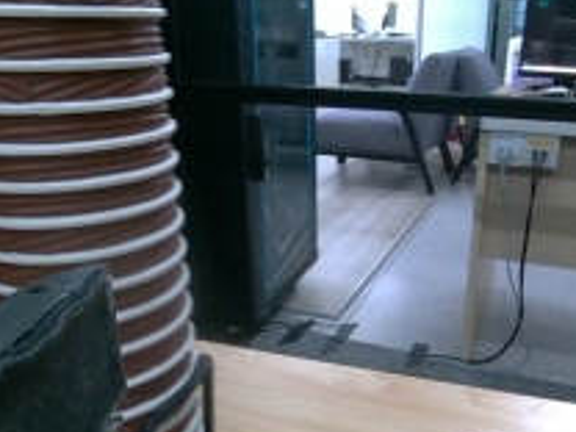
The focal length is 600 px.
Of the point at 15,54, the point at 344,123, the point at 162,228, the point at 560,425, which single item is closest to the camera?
the point at 15,54

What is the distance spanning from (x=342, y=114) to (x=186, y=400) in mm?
3173

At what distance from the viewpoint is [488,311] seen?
77.04 inches

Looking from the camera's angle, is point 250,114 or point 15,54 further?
point 250,114

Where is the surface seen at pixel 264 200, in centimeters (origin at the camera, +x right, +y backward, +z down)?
(-6.3, -180.8, -4.3)

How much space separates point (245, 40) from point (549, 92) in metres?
0.791

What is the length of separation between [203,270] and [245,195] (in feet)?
0.839

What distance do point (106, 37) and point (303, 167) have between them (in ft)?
6.343

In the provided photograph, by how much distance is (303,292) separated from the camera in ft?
7.129

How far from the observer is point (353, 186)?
11.645ft

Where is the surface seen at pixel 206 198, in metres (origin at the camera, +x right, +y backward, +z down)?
(-0.213, -1.659, -0.046)

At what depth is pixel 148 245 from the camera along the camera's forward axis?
25.2cm

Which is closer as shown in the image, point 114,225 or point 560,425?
point 114,225

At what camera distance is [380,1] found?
495.6 centimetres

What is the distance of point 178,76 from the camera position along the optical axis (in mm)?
1548

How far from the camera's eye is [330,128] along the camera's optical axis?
3.369 metres

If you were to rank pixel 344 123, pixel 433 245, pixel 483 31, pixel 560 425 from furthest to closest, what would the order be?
pixel 483 31, pixel 344 123, pixel 433 245, pixel 560 425

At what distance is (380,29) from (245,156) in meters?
3.756

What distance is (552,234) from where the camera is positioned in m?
1.484

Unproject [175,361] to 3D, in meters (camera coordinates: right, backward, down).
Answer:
(-0.050, -0.276, 0.066)

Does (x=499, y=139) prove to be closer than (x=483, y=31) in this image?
Yes

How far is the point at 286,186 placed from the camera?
1.997 meters

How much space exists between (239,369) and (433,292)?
171.5cm
